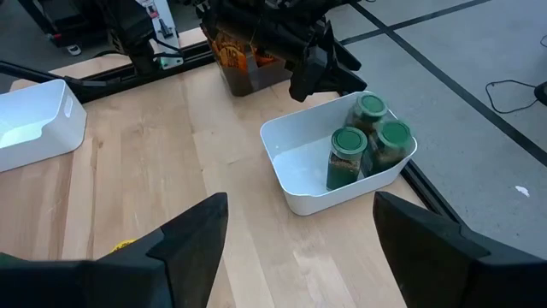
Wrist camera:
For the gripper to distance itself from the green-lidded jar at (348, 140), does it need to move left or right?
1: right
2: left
2
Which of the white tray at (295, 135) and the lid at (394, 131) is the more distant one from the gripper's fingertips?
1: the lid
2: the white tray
2
